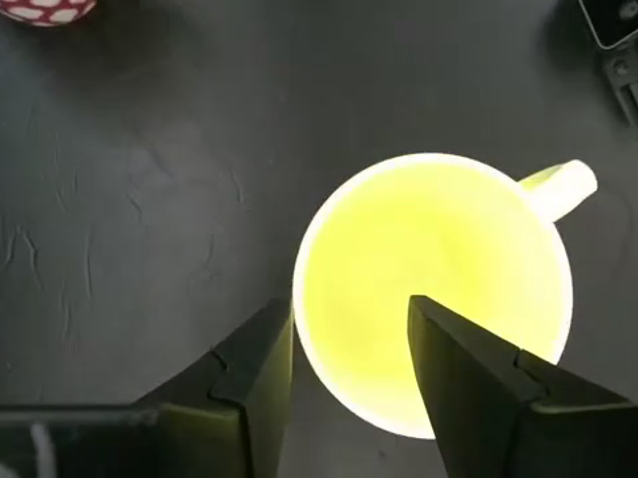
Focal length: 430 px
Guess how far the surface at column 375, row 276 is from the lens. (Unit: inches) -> 8.1 inches.
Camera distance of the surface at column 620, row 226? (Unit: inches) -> 9.5 inches.
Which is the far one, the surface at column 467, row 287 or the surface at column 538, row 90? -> The surface at column 538, row 90.
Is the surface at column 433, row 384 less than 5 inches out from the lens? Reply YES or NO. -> YES.
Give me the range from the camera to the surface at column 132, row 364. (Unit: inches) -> 8.4 inches.
